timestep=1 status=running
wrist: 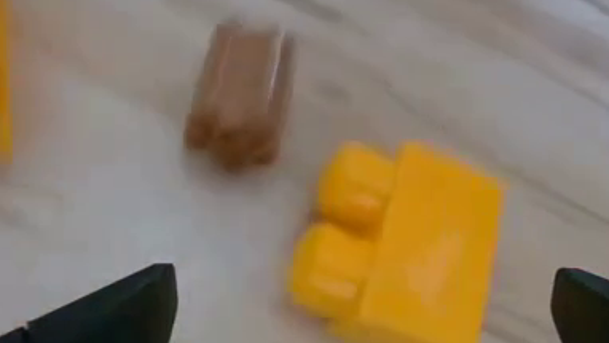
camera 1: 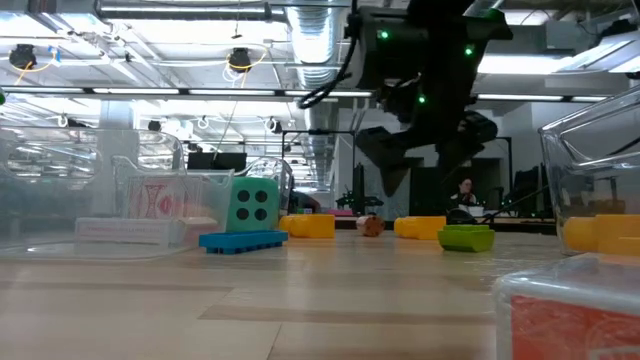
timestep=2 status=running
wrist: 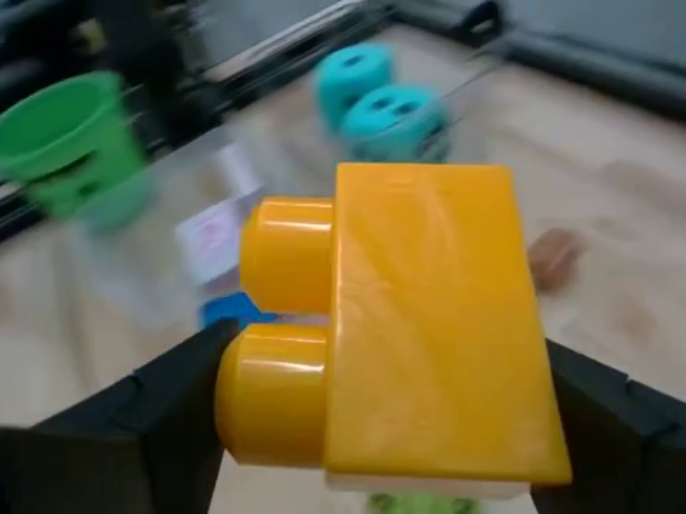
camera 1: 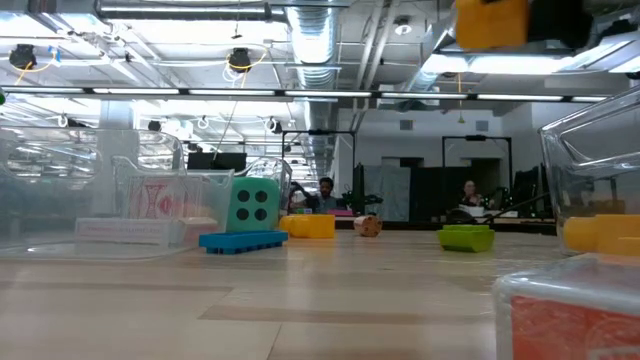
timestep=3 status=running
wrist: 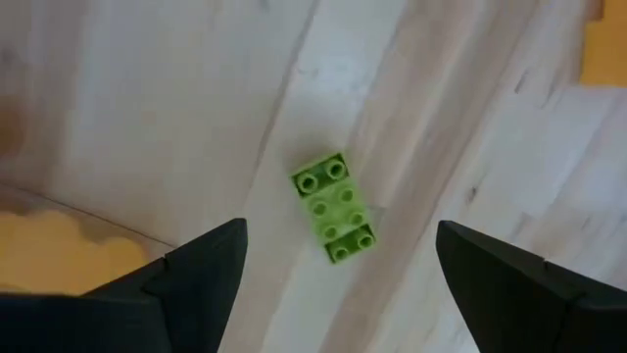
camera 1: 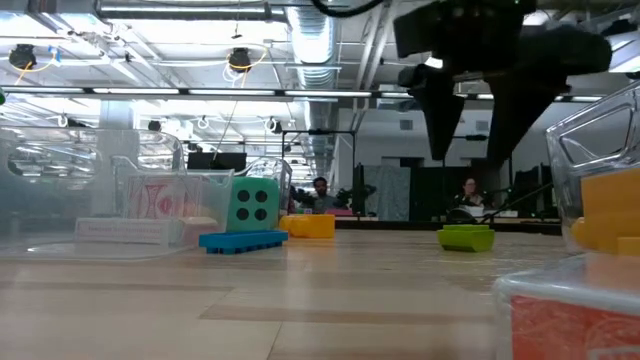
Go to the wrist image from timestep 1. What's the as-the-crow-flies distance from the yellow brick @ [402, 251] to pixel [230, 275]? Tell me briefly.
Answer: About 2.2 inches.
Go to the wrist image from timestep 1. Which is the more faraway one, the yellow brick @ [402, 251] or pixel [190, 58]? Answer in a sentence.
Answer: That would be pixel [190, 58].
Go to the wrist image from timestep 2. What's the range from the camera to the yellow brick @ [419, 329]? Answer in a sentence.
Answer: I'd say 3.3 inches.
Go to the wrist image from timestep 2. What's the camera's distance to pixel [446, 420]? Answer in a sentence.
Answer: I'd estimate 3.0 inches.
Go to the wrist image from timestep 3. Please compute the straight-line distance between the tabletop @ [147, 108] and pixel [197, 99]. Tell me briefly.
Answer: ~1.0 inches
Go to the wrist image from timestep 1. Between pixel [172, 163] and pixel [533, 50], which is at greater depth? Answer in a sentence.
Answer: Pixel [533, 50] is the more distant one.
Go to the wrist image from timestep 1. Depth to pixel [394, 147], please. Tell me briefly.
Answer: Roughly 8.2 inches from the viewpoint.
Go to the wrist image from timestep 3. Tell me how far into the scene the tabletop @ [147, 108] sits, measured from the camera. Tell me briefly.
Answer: Estimated at 6.1 inches.
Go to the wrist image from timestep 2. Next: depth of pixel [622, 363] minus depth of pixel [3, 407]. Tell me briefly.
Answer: Approximately -3.4 inches.
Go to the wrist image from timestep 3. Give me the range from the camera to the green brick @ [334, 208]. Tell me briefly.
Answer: Roughly 6.9 inches.
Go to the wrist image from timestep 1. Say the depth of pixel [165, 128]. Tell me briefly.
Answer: Roughly 7.3 inches.
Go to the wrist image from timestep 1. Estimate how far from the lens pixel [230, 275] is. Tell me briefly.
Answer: About 6.7 inches.
